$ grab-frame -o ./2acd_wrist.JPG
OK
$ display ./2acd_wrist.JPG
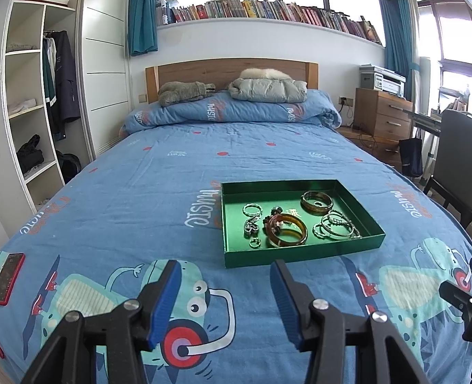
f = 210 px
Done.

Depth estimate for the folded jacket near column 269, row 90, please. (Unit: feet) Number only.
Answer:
4.3
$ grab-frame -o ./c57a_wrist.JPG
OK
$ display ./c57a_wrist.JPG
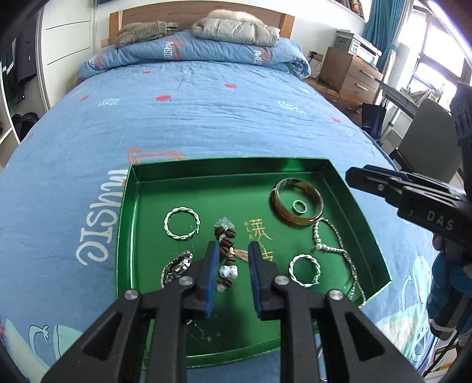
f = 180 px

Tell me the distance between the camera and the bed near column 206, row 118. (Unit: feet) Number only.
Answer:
1.2
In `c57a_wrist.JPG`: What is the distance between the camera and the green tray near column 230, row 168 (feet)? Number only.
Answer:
0.8
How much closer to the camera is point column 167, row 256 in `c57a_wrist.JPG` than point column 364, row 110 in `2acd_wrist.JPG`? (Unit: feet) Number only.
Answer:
4.8
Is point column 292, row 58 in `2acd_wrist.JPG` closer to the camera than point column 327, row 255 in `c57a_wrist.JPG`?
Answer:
No.
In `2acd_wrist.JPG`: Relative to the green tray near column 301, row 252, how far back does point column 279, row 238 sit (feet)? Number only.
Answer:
0.2
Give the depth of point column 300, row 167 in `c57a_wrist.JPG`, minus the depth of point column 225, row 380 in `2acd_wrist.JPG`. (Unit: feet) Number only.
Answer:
0.3
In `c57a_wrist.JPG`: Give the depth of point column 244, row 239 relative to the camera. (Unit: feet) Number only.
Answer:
0.7
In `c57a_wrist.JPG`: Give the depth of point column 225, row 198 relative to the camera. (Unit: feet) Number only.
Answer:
0.8
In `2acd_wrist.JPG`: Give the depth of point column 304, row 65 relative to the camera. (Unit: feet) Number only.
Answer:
5.3
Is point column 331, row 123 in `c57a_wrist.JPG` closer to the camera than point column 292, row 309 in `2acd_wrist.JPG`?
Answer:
No.
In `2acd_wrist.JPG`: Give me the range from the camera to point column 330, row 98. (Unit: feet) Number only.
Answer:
5.1
